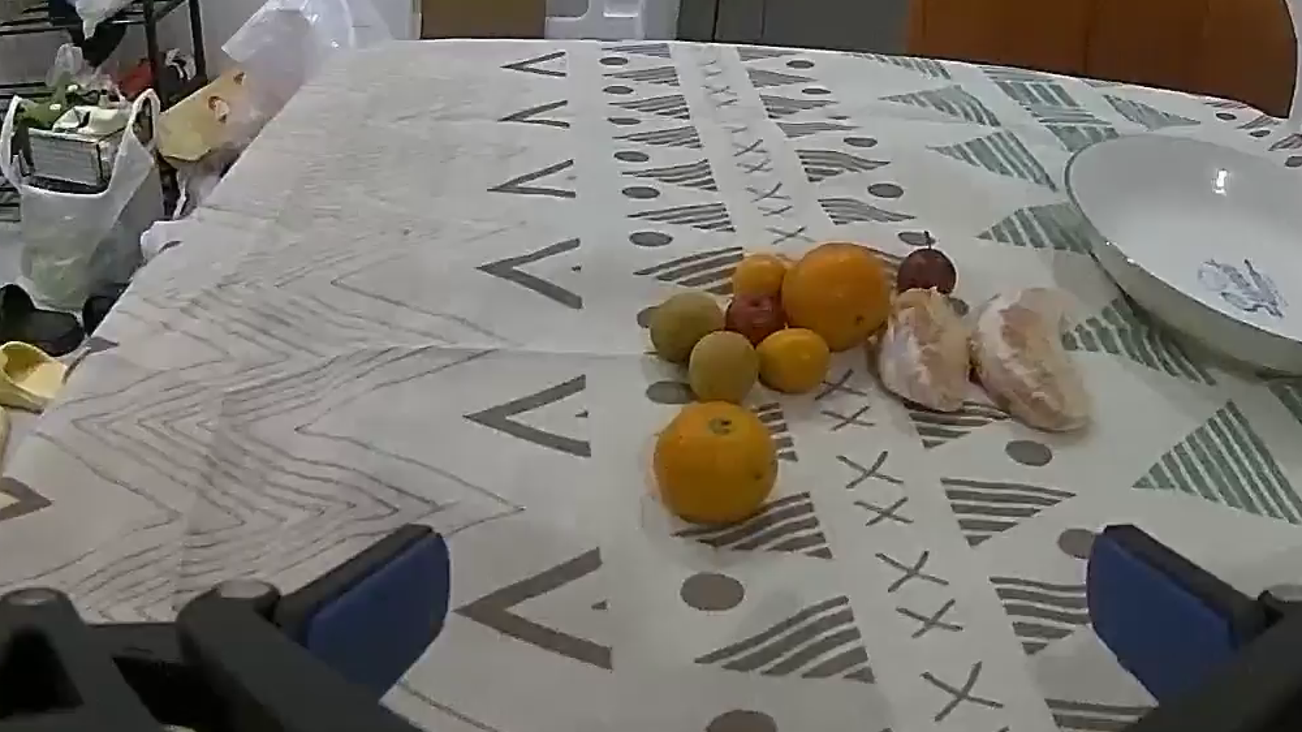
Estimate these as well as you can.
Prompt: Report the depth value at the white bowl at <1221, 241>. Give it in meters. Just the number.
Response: 0.499

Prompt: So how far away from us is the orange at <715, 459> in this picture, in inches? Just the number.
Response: 11.3

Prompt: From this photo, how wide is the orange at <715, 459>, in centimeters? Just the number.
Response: 3.7

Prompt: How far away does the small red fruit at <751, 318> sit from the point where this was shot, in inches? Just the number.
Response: 14.5

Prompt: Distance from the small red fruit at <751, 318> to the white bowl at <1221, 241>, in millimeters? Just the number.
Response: 292

